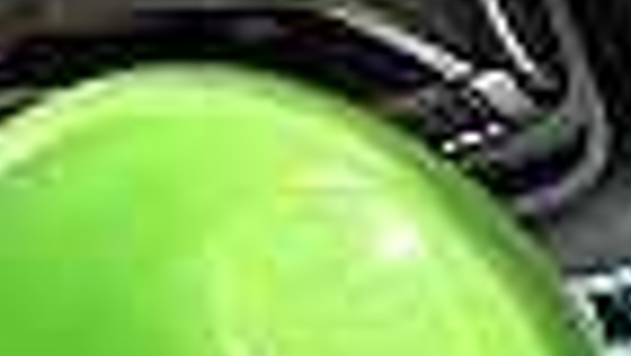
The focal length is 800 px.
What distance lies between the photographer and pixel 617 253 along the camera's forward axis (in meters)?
0.400

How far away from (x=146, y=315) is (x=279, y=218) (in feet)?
0.113

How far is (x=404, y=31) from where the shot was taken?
1.084 ft

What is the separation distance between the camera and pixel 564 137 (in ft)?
1.426

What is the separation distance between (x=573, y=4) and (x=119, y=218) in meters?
0.298

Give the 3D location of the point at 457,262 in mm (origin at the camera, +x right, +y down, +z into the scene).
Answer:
(28, 17, 158)

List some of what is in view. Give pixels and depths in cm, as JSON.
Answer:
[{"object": "bright green bowl", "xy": [244, 324], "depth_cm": 18.4}]

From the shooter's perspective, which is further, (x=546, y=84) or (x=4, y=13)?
(x=546, y=84)

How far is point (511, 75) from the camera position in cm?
35.5

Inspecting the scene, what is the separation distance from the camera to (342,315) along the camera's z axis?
0.175 meters

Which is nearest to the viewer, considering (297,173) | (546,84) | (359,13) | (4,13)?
(297,173)

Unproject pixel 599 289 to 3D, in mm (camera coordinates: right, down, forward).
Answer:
(147, 59, 406)

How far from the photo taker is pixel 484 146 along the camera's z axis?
46.3cm

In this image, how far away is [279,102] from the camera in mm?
135

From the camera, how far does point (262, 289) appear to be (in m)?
0.181

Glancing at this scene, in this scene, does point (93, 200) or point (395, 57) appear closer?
point (93, 200)

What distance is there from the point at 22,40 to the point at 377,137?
0.107 meters

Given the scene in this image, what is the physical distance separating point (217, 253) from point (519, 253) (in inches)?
2.82
